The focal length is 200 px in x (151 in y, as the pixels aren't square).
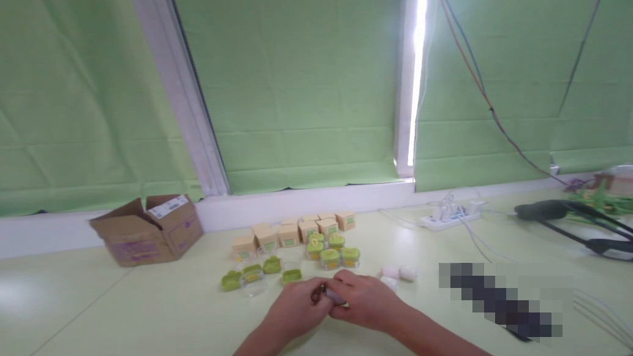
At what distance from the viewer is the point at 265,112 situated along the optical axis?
775 mm

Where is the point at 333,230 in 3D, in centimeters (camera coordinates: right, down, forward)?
(5.3, 20.8, 58.9)

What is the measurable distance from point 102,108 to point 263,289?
36.54 inches

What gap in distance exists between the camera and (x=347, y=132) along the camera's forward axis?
0.83 m

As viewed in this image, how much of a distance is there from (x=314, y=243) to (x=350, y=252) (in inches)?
3.90

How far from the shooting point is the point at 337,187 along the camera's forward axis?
2.629 feet

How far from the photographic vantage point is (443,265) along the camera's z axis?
1.325ft

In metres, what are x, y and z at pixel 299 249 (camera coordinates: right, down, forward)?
(-0.046, 0.268, 0.557)

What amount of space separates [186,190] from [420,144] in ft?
3.07

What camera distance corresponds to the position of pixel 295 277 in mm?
435

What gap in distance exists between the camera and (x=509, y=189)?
2.591 ft

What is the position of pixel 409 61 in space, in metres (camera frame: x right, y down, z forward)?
(0.339, -0.561, 0.727)

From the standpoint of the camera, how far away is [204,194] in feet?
2.57

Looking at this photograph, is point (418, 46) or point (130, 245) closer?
point (130, 245)

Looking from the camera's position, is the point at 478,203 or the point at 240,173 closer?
the point at 478,203

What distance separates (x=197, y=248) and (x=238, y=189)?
12.21 inches

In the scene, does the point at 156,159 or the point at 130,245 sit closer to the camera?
the point at 130,245

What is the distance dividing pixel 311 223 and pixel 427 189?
52.5 cm

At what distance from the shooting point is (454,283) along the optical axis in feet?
1.28

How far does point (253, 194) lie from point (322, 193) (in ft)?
0.89

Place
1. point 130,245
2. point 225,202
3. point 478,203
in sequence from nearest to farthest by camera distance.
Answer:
point 130,245 < point 478,203 < point 225,202

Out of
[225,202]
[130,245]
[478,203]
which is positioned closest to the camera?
[130,245]

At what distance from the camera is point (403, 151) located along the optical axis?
845mm
